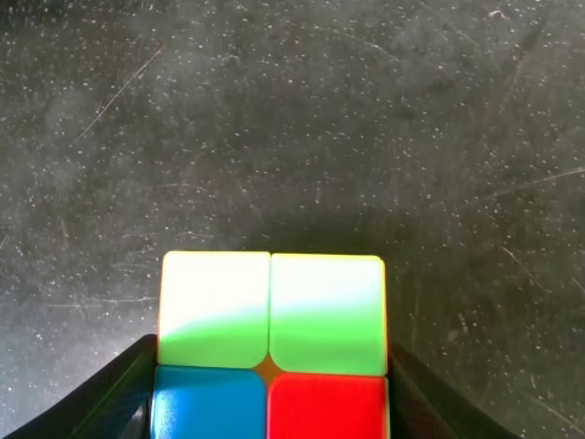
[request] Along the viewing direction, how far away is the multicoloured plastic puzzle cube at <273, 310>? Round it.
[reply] 3 in
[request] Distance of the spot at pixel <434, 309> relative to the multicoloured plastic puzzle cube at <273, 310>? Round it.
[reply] 3 in
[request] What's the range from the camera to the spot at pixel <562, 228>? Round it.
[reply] 5 in
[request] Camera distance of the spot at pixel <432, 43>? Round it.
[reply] 6 in
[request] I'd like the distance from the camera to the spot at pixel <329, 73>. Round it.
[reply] 6 in
